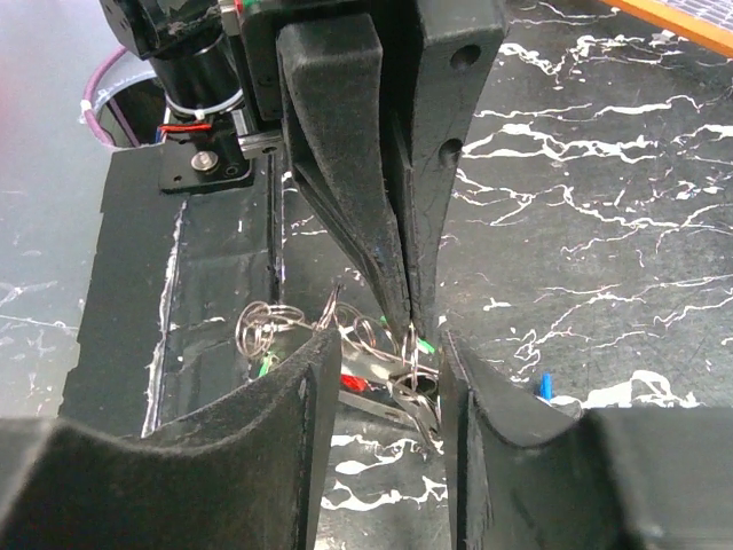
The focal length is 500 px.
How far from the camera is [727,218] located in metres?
0.315

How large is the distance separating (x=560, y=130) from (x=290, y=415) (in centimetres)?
35.8

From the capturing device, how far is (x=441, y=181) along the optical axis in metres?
0.154

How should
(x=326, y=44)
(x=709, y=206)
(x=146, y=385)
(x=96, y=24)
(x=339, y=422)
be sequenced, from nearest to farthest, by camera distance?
(x=326, y=44) < (x=339, y=422) < (x=146, y=385) < (x=709, y=206) < (x=96, y=24)

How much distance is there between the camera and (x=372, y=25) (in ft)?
0.366

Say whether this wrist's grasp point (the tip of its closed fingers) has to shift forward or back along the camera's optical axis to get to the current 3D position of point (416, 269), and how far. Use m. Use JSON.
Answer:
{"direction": "forward", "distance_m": 0.022}

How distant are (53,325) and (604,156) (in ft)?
1.294

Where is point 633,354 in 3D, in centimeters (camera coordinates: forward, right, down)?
(27.3, 15.5, 4.6)

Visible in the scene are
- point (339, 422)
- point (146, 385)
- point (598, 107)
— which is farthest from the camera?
point (598, 107)

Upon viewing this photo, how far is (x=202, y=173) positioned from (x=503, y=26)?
12.25 inches

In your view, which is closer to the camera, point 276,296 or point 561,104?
point 276,296

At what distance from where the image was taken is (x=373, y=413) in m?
0.273

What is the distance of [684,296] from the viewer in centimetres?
28.8

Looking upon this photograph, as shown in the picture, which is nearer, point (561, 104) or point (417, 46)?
point (417, 46)

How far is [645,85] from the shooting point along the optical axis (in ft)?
1.293

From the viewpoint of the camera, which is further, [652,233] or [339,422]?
[652,233]

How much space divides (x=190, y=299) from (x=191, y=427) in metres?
0.268

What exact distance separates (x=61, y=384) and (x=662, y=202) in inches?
15.84

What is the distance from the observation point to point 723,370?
26.0cm

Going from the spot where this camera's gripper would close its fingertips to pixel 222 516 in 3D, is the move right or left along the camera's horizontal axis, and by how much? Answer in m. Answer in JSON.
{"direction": "left", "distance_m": 0.023}

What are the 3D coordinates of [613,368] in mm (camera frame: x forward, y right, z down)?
(270, 141, 53)

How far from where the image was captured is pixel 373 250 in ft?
0.533

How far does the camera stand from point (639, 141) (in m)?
0.361

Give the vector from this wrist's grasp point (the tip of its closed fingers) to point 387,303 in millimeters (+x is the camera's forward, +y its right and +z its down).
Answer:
(30, 2, -9)

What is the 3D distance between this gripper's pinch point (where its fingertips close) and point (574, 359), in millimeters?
172

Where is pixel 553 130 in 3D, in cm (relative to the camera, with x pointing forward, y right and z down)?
(37.7, 14.7, -11.3)

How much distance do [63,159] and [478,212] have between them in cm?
33.1
